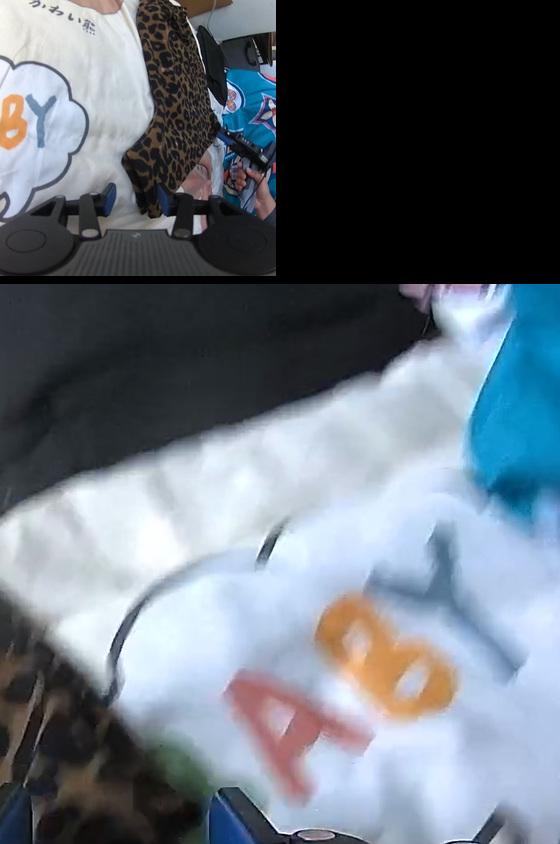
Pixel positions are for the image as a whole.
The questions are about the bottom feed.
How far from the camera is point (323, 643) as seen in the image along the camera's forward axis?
0.209 metres

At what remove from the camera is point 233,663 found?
8.16 inches

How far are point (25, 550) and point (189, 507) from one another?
2.60 inches

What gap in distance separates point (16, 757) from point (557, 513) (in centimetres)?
17.8

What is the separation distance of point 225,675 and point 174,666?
0.016 meters

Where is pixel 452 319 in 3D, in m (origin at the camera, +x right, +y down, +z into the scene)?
(0.069, -0.093, 0.249)

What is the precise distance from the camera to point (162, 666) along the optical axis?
0.208m

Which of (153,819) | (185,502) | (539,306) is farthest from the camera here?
(185,502)

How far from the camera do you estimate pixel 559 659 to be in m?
0.194

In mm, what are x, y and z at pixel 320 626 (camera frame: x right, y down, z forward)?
(12, 19, 211)

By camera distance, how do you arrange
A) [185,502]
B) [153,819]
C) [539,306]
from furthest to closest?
[185,502], [539,306], [153,819]

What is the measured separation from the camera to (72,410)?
260 millimetres

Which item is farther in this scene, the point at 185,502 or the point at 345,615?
the point at 185,502

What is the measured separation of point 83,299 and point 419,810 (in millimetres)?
238

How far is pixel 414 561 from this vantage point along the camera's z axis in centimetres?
21.2

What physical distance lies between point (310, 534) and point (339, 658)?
4.1 centimetres

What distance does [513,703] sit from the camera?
7.50 inches

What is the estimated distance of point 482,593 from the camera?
8.15 inches

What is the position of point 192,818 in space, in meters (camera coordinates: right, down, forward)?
(-0.023, 0.070, 0.180)

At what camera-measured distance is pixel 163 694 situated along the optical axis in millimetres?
206

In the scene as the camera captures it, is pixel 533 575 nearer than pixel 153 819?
No

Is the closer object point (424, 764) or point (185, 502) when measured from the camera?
point (424, 764)

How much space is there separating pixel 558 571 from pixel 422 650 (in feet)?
0.167
